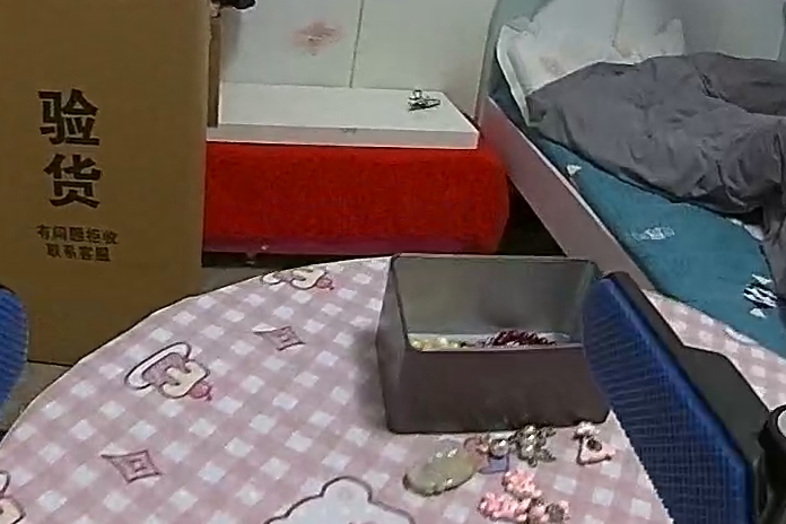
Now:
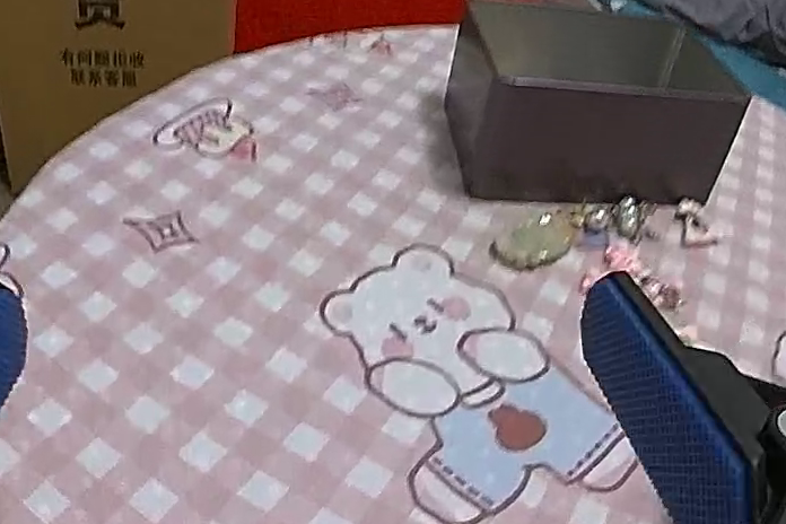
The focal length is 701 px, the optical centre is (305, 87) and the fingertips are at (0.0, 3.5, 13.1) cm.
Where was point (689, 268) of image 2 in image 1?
[581, 484]
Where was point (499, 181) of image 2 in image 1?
[415, 417]
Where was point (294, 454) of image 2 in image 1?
out of view
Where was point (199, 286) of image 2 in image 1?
[164, 513]
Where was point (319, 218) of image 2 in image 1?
[262, 454]
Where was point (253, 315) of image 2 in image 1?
out of view
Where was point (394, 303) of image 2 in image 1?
out of view
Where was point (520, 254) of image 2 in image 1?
[428, 483]
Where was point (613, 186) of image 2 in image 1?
[517, 415]
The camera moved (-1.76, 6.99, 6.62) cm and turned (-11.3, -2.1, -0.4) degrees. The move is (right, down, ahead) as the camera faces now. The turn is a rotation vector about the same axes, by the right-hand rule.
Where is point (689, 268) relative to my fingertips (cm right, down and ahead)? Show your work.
In image 1: (581, 484)
Lens distortion: large, but it mostly cancels out here
Corrected for the turn = (581, 484) rotated by (11.3, 2.1, 0.4) degrees = (584, 324)
Disparity in x = 584 − 689 = -105 px
Pixels from centre = 584 − 305 = 279 px
Depth = (focal length × move right − pixels from centre × move ahead) ÷ disparity = (701 × (-1.76) − 279 × 6.62) ÷ (-105) = (-1233.76 − 1846.98) ÷ (-105) = -3080.74 ÷ (-105) = 29.3 cm
Right of the camera ≈ 18.6 cm
Down from the camera ≈ 8.7 cm
From the fingertips = (right, down, depth) − fingertips = (18.6, 8.7, 29.3) − (0.0, 3.5, 13.1) = (18.6, 5.2, 16.2) cm
Is that point where the fingertips would close? no
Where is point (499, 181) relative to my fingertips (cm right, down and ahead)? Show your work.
In image 1: (415, 417)
Lens distortion: too large to triangulate
Depth by eye ≈ 32.4 cm
Right of the camera ≈ 9.3 cm
Down from the camera ≈ 4.5 cm
From the fingertips = (right, down, depth) − fingertips = (9.3, 4.5, 32.4) − (0.0, 3.5, 13.1) = (9.3, 1.0, 19.3) cm
Is that point where the fingertips would close? no
